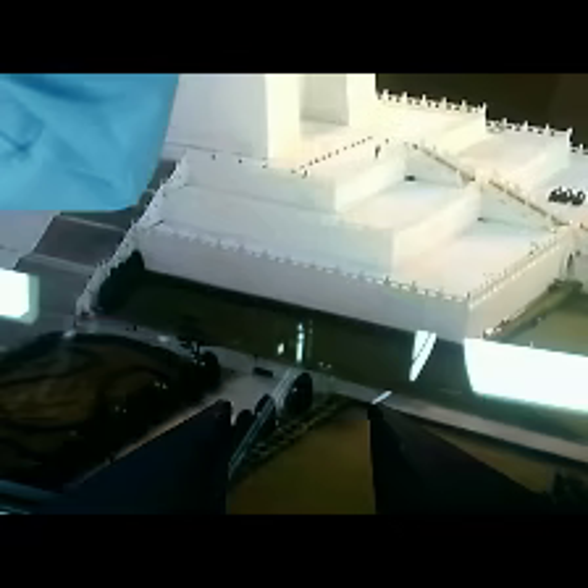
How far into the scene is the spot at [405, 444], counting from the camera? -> ~13.5 cm
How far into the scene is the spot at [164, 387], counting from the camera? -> ~41.3 cm
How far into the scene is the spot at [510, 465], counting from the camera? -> ~38.1 cm
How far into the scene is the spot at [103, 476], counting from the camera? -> ~11.6 cm
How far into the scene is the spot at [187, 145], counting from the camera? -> ~35.7 cm
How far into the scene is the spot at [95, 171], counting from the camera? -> ~31.1 cm
